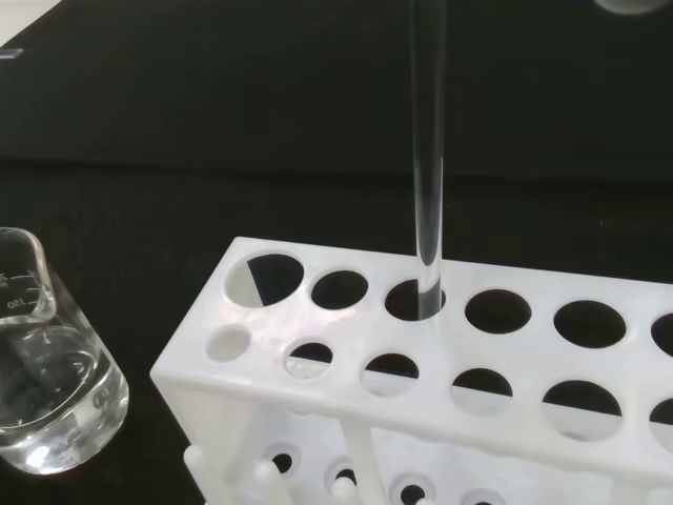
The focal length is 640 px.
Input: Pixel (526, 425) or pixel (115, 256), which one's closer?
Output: Pixel (526, 425)
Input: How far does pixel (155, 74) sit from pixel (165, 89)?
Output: Approximately 36 mm
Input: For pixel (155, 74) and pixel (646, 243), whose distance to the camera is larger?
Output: Pixel (155, 74)
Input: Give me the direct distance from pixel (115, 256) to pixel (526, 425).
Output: Approximately 307 mm
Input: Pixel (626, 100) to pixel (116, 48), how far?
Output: Approximately 483 mm
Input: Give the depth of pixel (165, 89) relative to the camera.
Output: Approximately 574 mm
